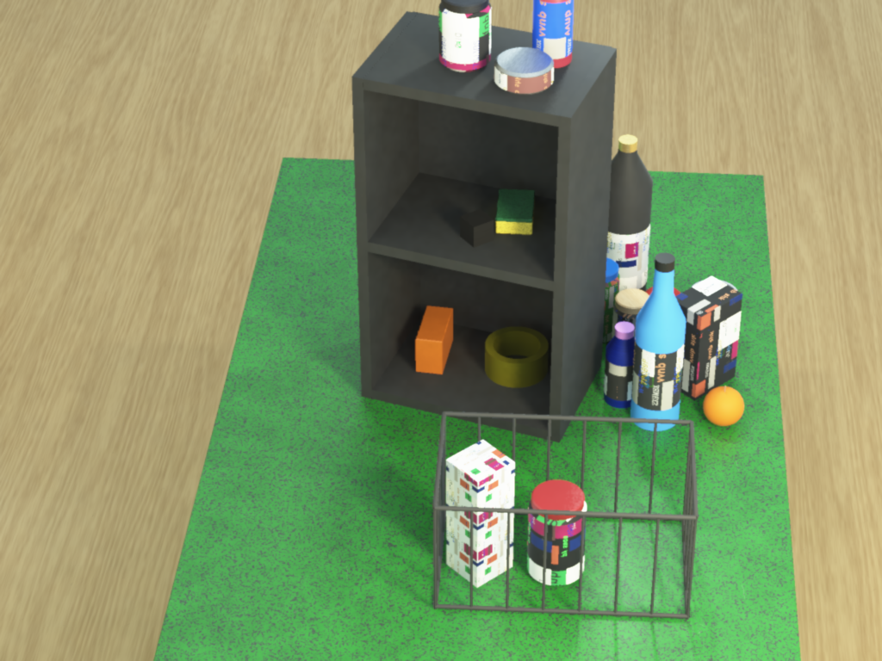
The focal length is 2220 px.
**Question:** Of point column 400, row 311 and the box at column 479, row 488, which is a longer way from the camera?
**Answer:** point column 400, row 311

**Question:** In this picture, how far from the camera is point column 380, row 54? [m] A rough figure will do.
**Answer:** 3.3

**Question:** Give me the range from the camera to the bottle at column 619, row 367. [m] A rough figure will do.
**Answer:** 3.5

**Question:** Camera-to-jar at column 557, row 533 range? [m] A rough figure will do.
**Answer:** 3.1

